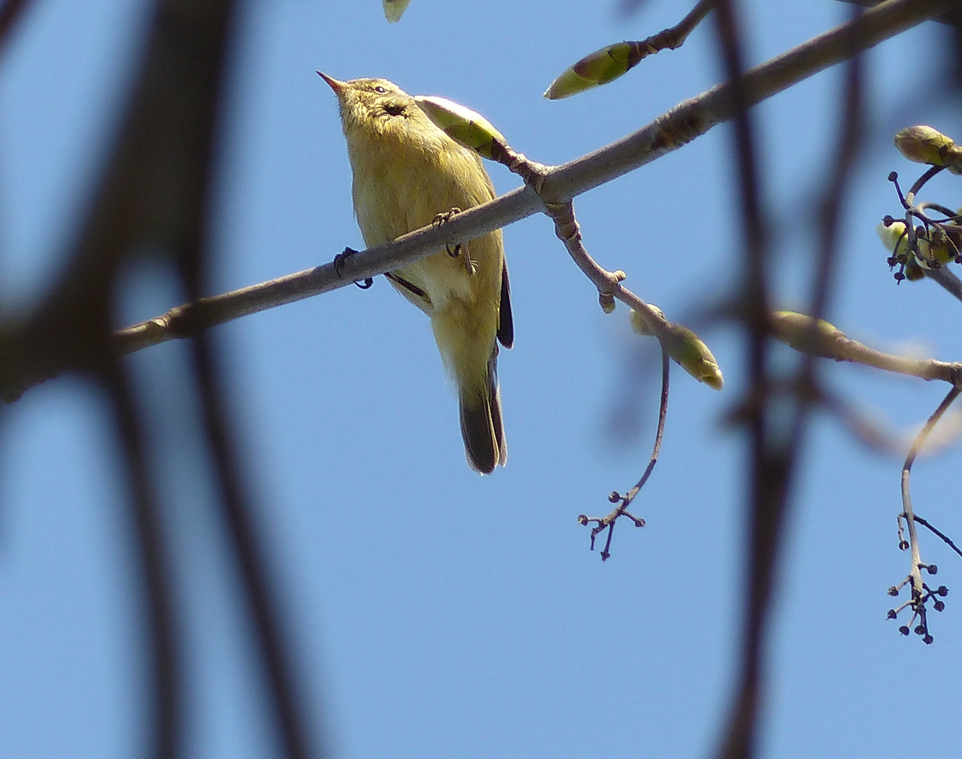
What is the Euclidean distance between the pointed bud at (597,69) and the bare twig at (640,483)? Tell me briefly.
The distance from the pointed bud at (597,69) to the bare twig at (640,483) is 111 millimeters.
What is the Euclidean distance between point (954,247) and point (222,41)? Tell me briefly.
The distance from point (954,247) to point (222,41) is 217 millimeters.
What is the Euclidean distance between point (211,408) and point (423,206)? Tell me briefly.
The distance from point (211,408) to point (423,206) is 372 millimeters.
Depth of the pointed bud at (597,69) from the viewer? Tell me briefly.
The camera is separated from the pointed bud at (597,69) by 348 millimeters.
